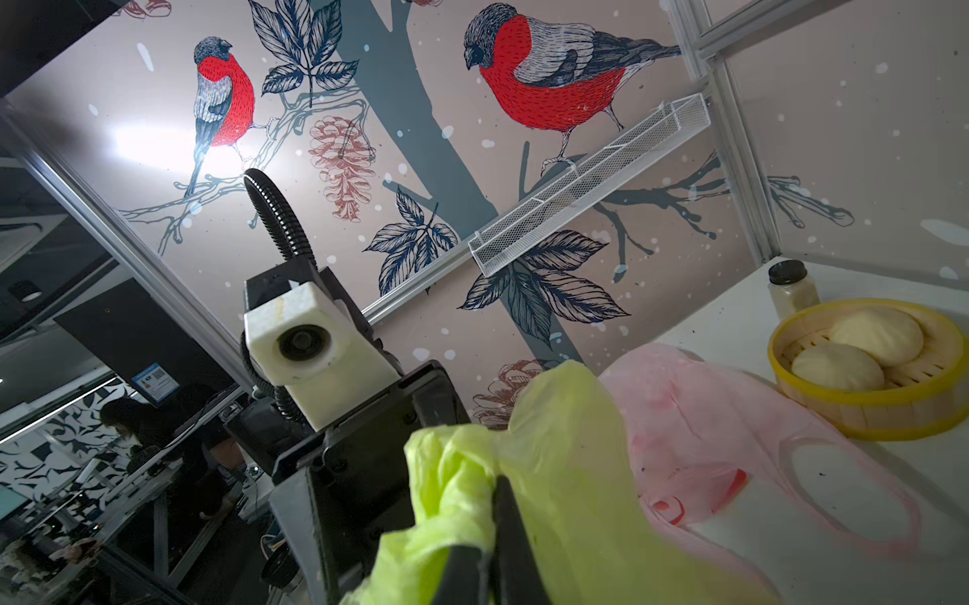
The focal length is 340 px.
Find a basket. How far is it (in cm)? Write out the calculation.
Position in the image: (856, 412)
Opposite edges: (868, 299), (868, 439)
Span in the image = 439 - 299 = 140 px
Physical span: about 16.5 cm
Distance from the camera = focal length * physical span / span in the image = 340 * 16.5 / 140 = 40.1 cm
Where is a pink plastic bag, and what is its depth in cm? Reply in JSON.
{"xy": [714, 429], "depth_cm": 47.3}
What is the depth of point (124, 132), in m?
0.55
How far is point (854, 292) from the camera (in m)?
0.53
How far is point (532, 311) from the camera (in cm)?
73.1
